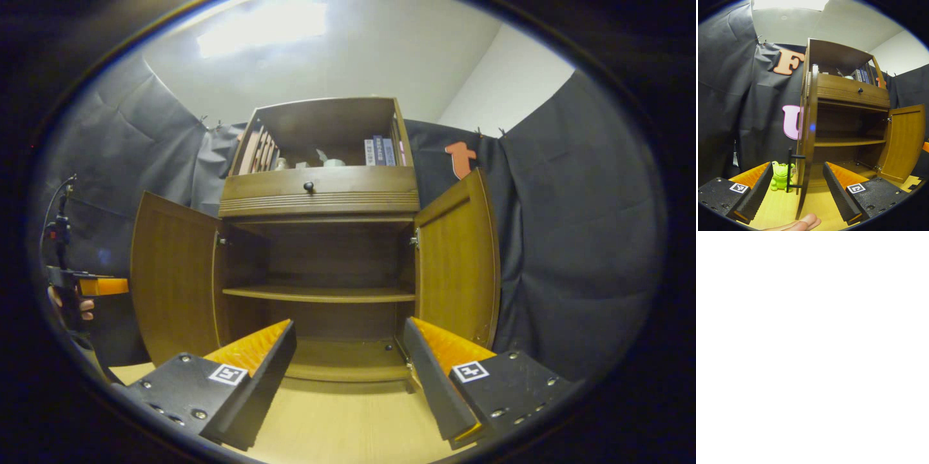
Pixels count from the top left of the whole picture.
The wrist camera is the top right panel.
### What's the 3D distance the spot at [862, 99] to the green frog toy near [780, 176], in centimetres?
65.2 centimetres

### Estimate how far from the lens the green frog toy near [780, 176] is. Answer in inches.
17.8 inches

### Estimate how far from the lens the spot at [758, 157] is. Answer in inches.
25.4 inches

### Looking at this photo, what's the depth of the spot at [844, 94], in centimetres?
48.7 centimetres

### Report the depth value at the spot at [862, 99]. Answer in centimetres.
50.5 centimetres

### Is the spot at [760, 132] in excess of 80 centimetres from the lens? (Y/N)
N

